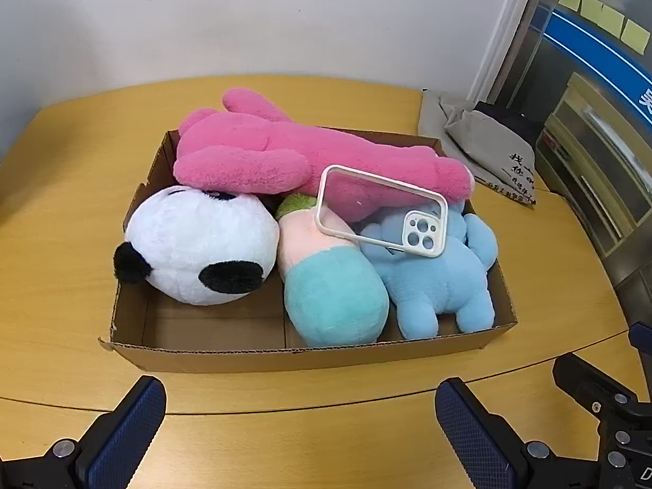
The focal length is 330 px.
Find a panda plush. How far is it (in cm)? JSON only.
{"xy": [203, 247], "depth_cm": 28.1}
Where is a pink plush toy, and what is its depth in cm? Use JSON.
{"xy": [289, 161], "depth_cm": 32.5}
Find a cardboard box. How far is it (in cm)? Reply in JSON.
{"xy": [159, 333], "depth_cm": 35.8}
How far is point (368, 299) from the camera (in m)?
0.308
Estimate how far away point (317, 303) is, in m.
0.309
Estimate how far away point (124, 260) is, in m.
0.288
